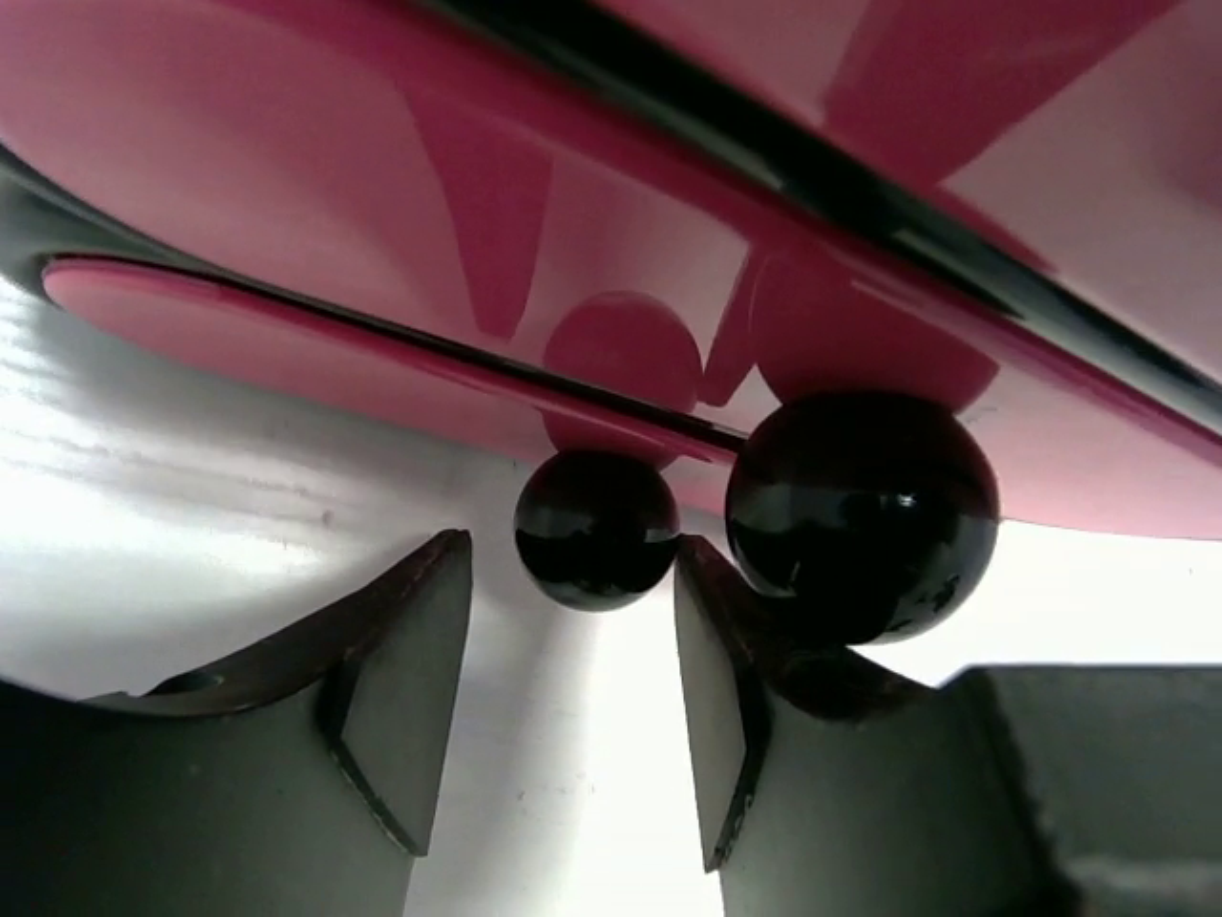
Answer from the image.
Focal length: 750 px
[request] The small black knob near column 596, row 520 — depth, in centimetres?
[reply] 12.8
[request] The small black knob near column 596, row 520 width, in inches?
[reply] 1.1
